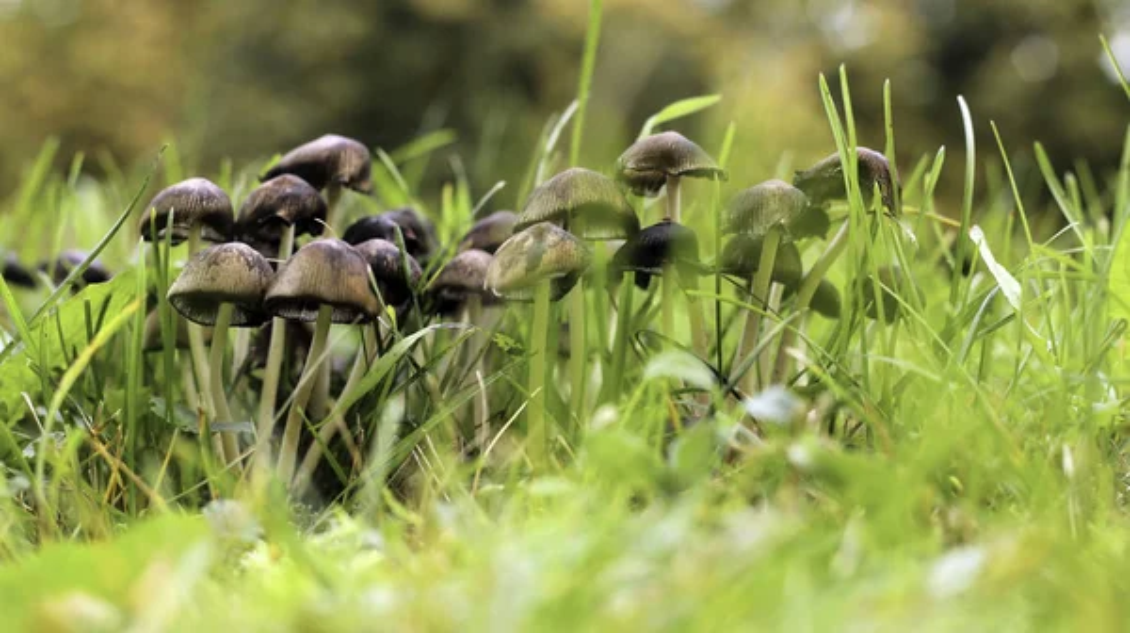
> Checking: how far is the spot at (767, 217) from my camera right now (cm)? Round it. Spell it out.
thirty-five centimetres
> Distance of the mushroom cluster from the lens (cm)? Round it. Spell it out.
thirty-nine centimetres
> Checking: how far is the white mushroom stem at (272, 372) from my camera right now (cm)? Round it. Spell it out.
thirty-seven centimetres
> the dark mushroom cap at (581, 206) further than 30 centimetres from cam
yes
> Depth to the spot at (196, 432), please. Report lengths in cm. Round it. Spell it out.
thirty-seven centimetres
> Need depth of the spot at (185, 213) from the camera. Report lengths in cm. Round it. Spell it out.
thirty-seven centimetres
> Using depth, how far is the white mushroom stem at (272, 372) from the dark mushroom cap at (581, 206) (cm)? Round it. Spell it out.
eight centimetres
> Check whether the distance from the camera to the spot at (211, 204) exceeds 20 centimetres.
yes
